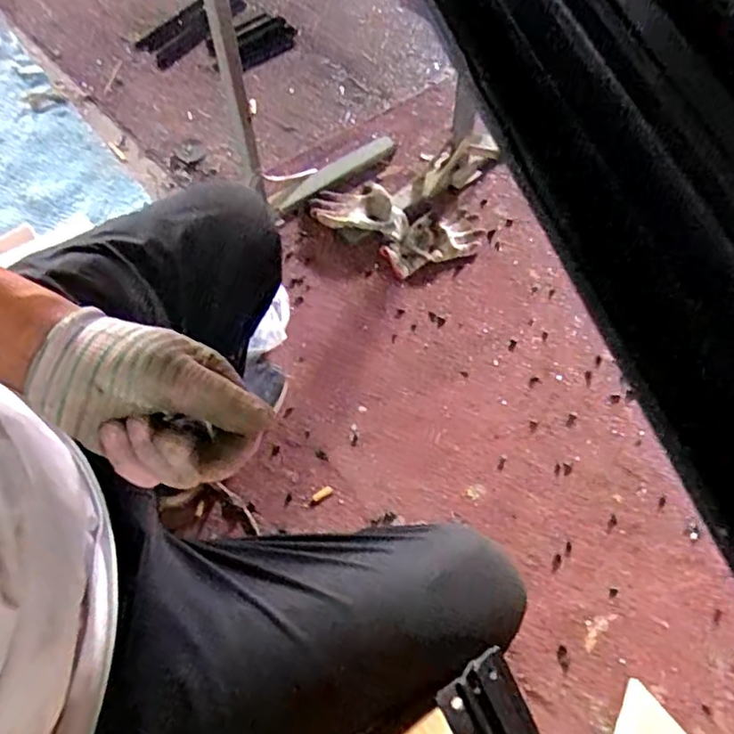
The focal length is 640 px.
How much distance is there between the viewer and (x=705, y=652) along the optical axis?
917 mm

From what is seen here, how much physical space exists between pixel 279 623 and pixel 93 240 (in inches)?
14.52

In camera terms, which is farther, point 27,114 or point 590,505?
point 27,114

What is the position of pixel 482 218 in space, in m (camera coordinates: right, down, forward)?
(0.225, -0.289, 1.245)

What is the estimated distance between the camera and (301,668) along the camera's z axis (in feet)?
1.373

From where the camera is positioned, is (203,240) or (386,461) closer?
(203,240)

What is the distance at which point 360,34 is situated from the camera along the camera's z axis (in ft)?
5.157

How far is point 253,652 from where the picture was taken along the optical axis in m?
0.417

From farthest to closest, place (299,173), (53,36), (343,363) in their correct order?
(53,36) > (299,173) > (343,363)

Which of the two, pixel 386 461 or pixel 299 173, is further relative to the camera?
pixel 299 173

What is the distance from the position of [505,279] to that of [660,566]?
555 millimetres

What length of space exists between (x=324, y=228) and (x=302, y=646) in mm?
949

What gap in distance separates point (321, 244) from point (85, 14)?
3.191ft

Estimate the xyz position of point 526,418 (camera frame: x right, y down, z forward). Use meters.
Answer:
(0.268, 0.086, 1.072)

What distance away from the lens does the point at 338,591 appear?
1.506 ft

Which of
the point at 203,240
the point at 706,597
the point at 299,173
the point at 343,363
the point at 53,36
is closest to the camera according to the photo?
the point at 203,240

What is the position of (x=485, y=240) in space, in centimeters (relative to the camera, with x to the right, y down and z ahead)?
(23.1, -24.6, 124.0)

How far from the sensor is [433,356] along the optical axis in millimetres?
1129

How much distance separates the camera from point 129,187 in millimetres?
1319

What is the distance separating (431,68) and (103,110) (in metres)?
0.740

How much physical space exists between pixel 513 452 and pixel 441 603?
1.981ft

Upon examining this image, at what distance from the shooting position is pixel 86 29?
5.178 ft

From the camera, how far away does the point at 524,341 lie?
3.750 ft
